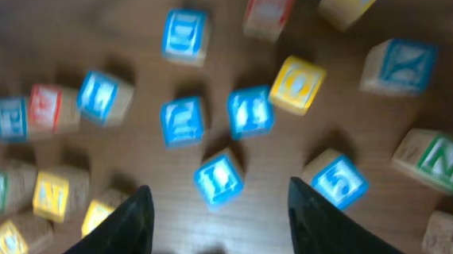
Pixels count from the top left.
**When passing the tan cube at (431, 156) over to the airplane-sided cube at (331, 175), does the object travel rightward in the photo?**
No.

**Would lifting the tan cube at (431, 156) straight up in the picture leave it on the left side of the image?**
No.

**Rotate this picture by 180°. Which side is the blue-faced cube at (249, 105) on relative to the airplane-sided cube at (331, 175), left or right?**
Right.

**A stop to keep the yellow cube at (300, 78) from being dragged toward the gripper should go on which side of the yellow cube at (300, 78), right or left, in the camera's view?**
Left.

